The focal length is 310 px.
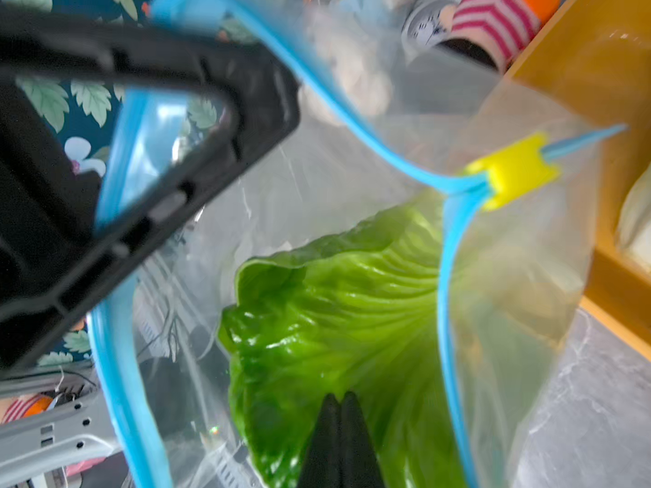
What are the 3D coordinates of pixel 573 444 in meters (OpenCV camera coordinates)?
(0.224, 0.169, 0.277)

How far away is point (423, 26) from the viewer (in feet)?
1.197

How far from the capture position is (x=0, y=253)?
0.062 metres

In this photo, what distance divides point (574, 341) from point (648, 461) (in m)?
0.095

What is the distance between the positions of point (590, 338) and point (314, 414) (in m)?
0.306

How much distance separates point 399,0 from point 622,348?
37.0 centimetres

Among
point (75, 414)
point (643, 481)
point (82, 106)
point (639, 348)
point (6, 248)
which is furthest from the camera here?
point (82, 106)

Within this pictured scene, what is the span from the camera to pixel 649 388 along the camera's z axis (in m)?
0.257

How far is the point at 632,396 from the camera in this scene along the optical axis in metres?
0.262

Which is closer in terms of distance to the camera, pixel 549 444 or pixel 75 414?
pixel 549 444

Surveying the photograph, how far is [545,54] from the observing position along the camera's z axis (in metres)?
0.283

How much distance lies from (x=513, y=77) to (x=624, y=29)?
0.388ft

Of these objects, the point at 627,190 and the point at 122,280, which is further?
the point at 627,190

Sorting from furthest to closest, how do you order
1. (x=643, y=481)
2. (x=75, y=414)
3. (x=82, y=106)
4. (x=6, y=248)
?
1. (x=82, y=106)
2. (x=75, y=414)
3. (x=643, y=481)
4. (x=6, y=248)

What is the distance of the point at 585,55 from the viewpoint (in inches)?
11.84

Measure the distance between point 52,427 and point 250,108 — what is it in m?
0.412

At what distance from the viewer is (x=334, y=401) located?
9.1 centimetres

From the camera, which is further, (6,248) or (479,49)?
(479,49)

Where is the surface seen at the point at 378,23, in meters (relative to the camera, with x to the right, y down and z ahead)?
(0.060, -0.233, 0.339)

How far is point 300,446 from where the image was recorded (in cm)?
10.0

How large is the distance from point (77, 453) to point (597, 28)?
0.652 m

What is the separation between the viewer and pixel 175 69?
0.056m

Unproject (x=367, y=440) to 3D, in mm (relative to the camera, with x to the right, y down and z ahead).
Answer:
(10, 44, 74)
